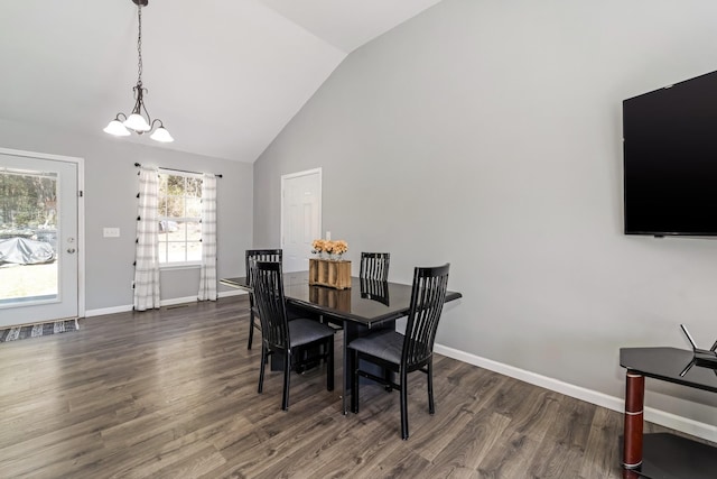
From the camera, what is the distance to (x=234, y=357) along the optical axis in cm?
310

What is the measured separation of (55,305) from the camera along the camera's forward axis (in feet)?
13.7

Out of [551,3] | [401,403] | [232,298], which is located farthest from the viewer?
[232,298]

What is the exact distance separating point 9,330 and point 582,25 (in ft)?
21.6

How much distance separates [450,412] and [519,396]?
24.9 inches

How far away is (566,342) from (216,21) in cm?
447

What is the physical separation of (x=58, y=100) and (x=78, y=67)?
0.63m

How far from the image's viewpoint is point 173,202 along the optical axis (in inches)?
205

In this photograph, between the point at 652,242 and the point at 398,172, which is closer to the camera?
the point at 652,242

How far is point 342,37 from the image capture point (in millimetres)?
3834

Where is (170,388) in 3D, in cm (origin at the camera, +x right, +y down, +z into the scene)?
(-147, 117, 250)

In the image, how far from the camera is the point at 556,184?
98.8 inches

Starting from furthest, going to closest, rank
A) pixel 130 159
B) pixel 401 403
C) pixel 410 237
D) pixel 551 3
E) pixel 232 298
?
pixel 232 298
pixel 130 159
pixel 410 237
pixel 551 3
pixel 401 403

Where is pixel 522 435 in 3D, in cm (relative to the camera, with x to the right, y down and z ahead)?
(102, 122, 198)

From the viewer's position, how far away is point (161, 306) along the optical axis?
500cm

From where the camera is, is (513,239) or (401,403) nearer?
(401,403)

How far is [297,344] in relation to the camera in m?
2.26

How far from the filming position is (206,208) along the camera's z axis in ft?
17.9

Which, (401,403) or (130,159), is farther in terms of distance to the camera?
(130,159)

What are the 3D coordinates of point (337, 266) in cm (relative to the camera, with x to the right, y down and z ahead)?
(-17, 22, 262)

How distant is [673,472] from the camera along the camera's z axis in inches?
61.6

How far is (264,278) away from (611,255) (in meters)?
2.46

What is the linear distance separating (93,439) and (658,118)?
385 cm
